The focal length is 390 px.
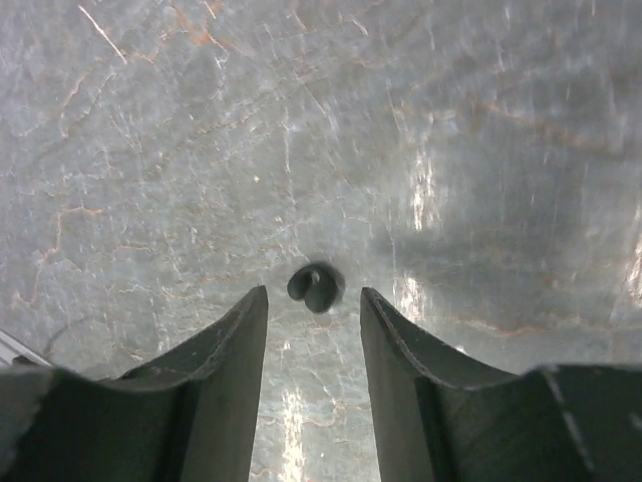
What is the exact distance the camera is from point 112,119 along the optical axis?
0.28 meters

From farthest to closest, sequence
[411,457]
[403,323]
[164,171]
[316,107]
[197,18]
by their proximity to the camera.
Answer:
[164,171] > [197,18] > [316,107] > [403,323] > [411,457]

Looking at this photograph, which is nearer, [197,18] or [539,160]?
[539,160]

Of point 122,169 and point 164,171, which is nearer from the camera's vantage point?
point 164,171

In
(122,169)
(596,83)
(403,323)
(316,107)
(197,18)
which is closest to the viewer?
(403,323)

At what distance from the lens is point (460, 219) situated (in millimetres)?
161

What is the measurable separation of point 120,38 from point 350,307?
0.24 m

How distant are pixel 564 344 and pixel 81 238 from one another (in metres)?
0.36

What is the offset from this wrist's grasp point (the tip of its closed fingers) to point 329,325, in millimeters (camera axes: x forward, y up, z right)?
(59, -24, 7)

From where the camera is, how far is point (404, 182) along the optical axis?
0.17 metres

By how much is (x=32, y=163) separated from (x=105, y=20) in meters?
0.18

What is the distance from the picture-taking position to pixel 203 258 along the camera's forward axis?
25.5 centimetres

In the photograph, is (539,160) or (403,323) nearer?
(403,323)

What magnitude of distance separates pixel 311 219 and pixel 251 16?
11.0 centimetres

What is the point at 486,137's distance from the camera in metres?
0.15

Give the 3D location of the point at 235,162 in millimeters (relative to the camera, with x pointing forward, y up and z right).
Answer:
(225, 46, -48)

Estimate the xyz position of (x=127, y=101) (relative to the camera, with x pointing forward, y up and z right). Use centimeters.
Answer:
(27.1, 9.7, -13.3)

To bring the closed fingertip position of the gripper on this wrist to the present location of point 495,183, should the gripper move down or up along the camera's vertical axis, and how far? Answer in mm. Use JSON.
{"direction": "up", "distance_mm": 43}

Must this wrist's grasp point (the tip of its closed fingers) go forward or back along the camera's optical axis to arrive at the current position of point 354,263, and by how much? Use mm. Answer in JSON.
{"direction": "forward", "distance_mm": 44}

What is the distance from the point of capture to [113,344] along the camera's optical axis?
13.39 inches

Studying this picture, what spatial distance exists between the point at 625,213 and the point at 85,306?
397 millimetres

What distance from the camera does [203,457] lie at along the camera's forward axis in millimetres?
66

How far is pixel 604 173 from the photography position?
5.22 inches

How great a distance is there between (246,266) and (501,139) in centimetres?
15.2

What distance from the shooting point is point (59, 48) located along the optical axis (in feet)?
1.01

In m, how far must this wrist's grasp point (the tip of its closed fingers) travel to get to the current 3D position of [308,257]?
0.06

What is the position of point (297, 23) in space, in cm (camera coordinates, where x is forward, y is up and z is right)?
(18.8, 10.5, -1.0)
